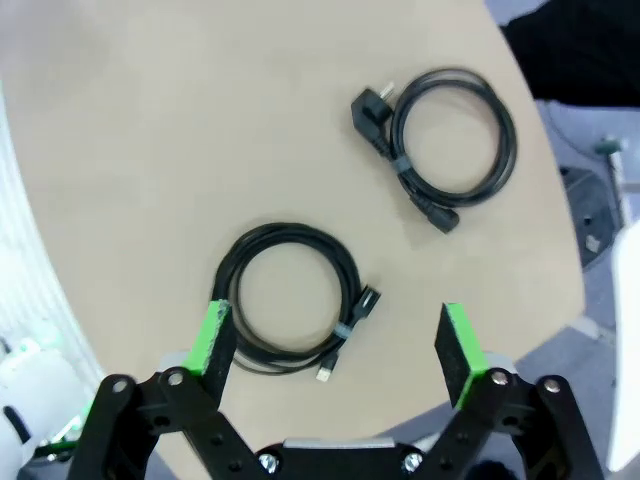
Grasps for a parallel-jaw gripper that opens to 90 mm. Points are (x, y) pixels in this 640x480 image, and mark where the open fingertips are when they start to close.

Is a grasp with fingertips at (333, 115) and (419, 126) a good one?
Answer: Yes

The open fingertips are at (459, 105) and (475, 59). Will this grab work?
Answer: Yes

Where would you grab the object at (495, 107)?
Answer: [[414, 68], [430, 103]]

